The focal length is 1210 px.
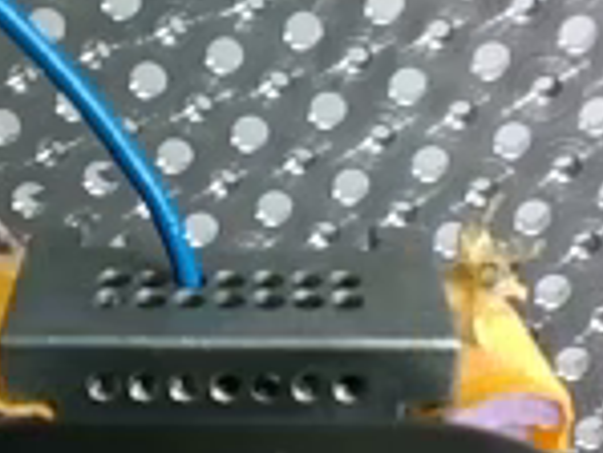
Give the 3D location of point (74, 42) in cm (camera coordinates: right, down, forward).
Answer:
(-5.6, -4.5, 29.6)

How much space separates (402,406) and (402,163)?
18.7cm

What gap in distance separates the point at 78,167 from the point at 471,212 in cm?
9.9

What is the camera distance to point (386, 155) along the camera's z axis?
29.9cm

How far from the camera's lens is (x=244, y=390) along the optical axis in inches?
4.50

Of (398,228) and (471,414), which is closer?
(471,414)

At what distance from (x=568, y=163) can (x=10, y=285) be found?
196 mm

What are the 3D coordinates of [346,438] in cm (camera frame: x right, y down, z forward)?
(0.3, 1.5, 8.7)

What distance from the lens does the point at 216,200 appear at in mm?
306

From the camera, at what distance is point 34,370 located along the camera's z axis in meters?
0.113

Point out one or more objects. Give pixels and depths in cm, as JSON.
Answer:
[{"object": "black connector", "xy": [220, 333], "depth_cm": 11.3}]

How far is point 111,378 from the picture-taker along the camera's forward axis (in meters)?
0.114

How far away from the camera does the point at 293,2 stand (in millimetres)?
289

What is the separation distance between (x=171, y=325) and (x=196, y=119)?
18.9cm

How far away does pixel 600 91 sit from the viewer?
0.291 m

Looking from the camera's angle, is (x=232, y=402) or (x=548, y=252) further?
(x=548, y=252)

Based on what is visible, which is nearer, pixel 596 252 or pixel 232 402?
pixel 232 402

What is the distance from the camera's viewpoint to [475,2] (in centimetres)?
28.6
